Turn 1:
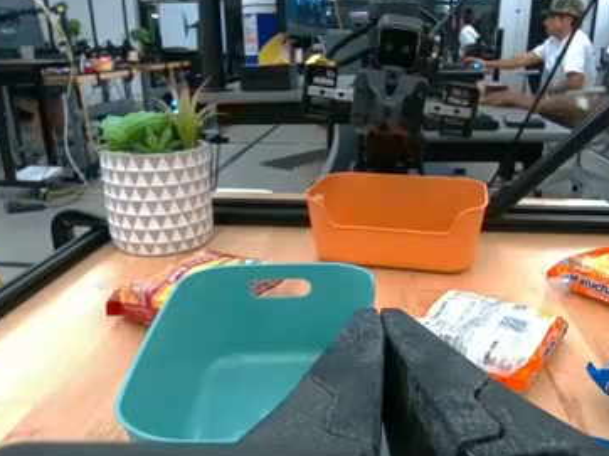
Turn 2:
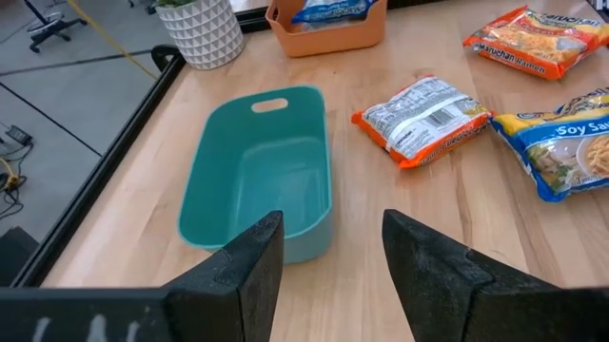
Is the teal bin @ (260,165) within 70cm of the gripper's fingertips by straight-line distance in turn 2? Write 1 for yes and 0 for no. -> 1
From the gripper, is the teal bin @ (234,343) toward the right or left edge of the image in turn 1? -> left
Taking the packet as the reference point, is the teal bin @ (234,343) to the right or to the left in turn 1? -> left
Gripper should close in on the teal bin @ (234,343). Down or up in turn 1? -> down
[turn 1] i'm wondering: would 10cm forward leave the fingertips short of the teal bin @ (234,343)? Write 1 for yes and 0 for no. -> 1
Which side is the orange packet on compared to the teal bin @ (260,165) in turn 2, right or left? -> right
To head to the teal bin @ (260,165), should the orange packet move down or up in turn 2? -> down
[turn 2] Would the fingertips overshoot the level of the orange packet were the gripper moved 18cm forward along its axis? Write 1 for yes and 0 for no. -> 0
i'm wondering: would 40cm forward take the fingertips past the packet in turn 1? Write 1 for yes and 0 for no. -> 1
